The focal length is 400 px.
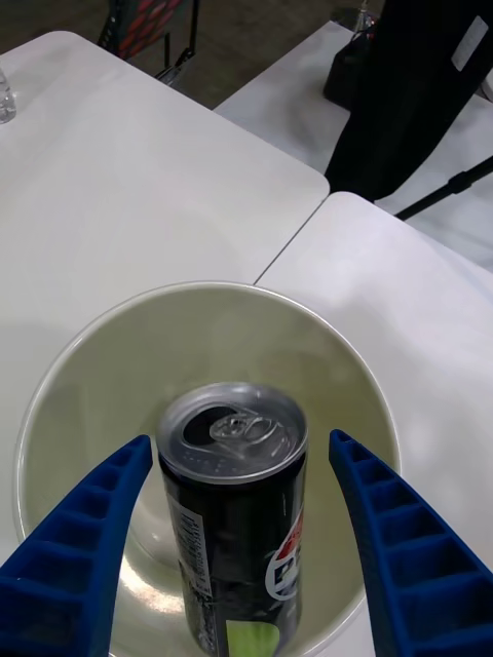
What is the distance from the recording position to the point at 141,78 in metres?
0.713

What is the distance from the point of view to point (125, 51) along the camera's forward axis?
2.815ft

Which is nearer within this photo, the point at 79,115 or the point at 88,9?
the point at 79,115

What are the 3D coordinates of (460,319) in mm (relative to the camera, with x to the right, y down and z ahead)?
(303, -15, 565)

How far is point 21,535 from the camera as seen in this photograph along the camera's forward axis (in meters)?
0.185

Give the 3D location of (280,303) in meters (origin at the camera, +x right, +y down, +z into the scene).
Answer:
(0.024, -0.018, 0.267)

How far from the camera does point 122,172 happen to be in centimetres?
60.4

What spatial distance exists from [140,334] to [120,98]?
59.0 cm

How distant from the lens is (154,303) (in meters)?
0.258

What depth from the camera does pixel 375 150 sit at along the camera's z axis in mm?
1248

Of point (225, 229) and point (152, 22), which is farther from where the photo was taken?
point (152, 22)

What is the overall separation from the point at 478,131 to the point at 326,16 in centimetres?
128.5

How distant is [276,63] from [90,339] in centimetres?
256.9

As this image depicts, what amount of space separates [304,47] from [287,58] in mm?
171

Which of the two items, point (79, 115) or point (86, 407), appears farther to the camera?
point (79, 115)

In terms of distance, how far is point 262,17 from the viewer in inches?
99.19

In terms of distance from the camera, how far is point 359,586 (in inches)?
7.75
